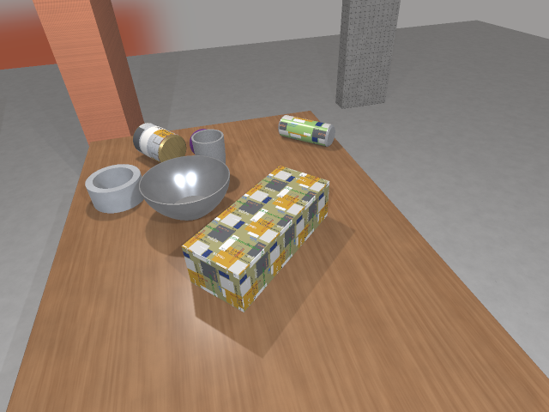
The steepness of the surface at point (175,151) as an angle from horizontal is 90 deg.
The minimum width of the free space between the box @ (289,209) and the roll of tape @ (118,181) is 23.2 cm.
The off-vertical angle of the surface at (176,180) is 36 deg.
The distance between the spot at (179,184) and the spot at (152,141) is 14.9 cm.
